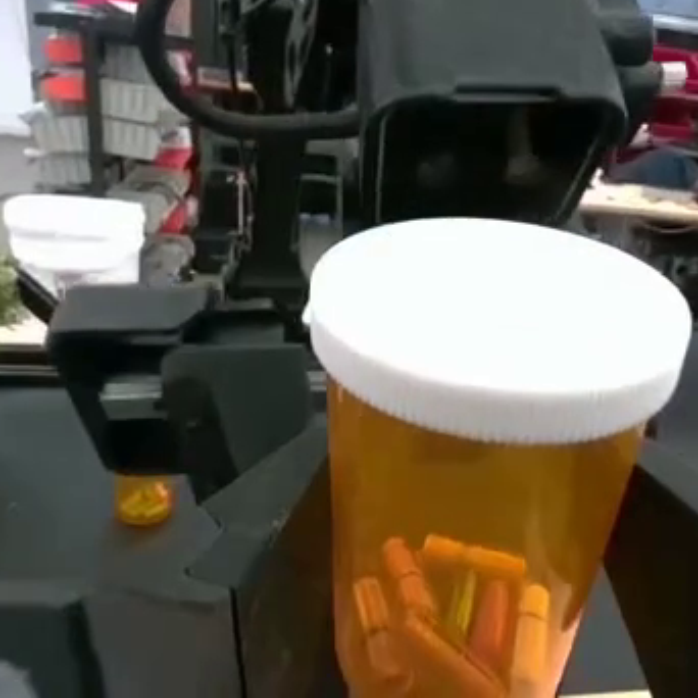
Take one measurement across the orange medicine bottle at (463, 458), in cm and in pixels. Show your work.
Real size ~ 3.6 cm
Edges: (331, 458), (635, 458)
Size in pixels = 635 - 331 = 304 px
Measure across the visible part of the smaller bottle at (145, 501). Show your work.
Real size ~ 4.2 cm
Edges: (115, 501), (172, 501)
Size in pixels = 172 - 115 = 57 px
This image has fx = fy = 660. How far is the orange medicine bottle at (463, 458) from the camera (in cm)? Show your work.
Distance = focal length * real size / size in pixels = 660 * 3.6 / 304 = 7.8 cm
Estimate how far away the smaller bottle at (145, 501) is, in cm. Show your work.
Distance = focal length * real size / size in pixels = 660 * 4.2 / 57 = 48.6 cm
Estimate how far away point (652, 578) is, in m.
0.083
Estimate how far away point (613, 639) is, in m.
0.445
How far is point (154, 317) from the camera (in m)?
0.137
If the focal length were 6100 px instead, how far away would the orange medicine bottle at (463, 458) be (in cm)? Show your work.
Distance = focal length * real size / size in pixels = 6100 * 3.6 / 304 = 72.2 cm
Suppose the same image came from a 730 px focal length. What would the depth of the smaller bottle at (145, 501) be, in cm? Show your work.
Distance = focal length * real size / size in pixels = 730 * 4.2 / 57 = 53.8 cm
